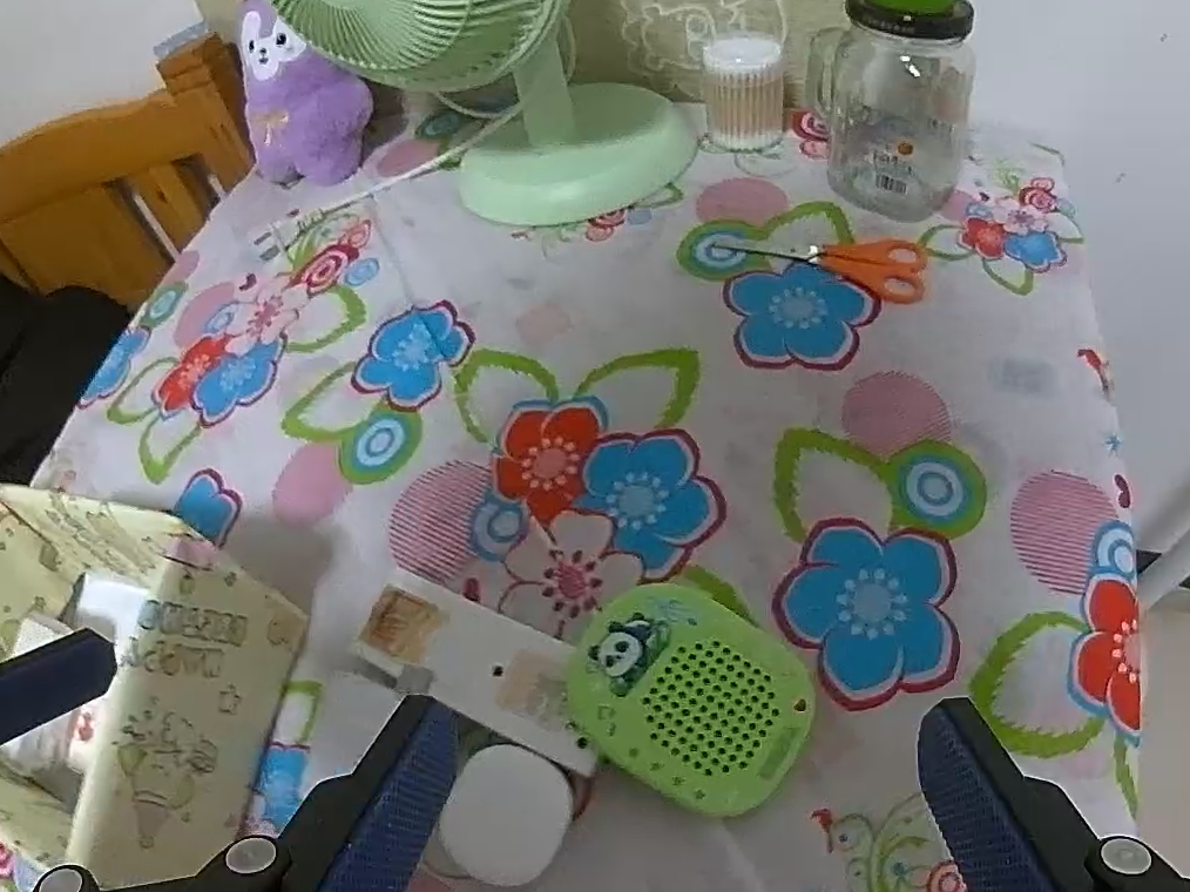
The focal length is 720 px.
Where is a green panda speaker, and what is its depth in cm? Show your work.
Pixel: (698, 702)
Edge pixels: (584, 631), (793, 762)
Apparent span = √((793 − 584)² + (762 − 631)²) = 247 px
Real span ≈ 9.3 cm
Distance from the camera = focal length × real span ÷ apparent span = 720 × 9.3 ÷ 247 = 27.1 cm
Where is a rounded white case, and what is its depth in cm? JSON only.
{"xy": [505, 813], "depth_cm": 25.0}
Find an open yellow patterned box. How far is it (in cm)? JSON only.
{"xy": [141, 632], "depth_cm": 20.9}
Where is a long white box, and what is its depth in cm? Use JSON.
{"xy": [481, 655], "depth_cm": 27.9}
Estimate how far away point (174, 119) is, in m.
0.515
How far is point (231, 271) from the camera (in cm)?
47.0
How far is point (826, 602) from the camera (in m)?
0.299
